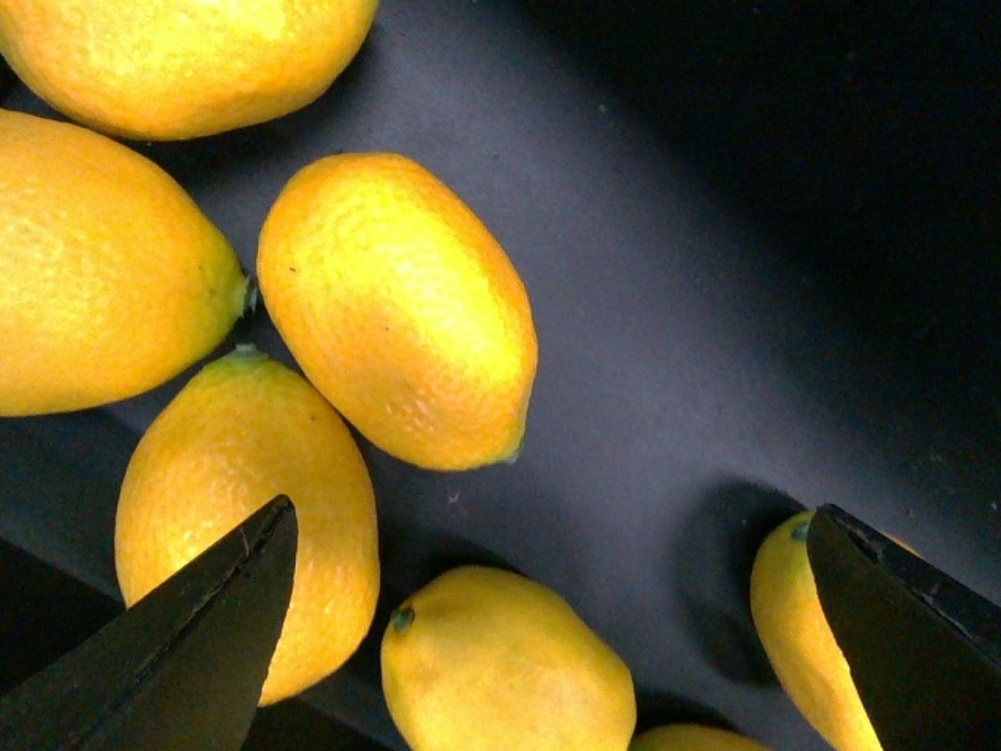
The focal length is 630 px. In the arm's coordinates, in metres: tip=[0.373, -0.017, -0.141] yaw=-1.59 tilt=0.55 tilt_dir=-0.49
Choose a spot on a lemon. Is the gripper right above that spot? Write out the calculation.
Lemon: pixel (399, 305)
Spot straight below the gripper: (482, 473)
Error right in the image ~ -0.021 m
Error up in the image ~ 0.036 m
Image right, in the arm's axes = (cos(yaw), sin(yaw)) = (cos(-1.59), sin(-1.59)) = (-0.019, -1.000)
Image up, in the arm's axes = (-sin(yaw), cos(yaw)) = (1.000, -0.019)
Move = error right * image right + error up * image up = -0.021 * (-0.019, -1.000) + 0.036 * (1.000, -0.019) = (0.036, 0.020) m
Target = tip + move = (0.373, -0.017) + (0.036, 0.020) = (0.409, 0.003) m
Distance to move = sqrt(0.036**2 + 0.020**2) = 0.041 m
Lined up (within 0.02 m)? 0.041 >= 0.02, so no
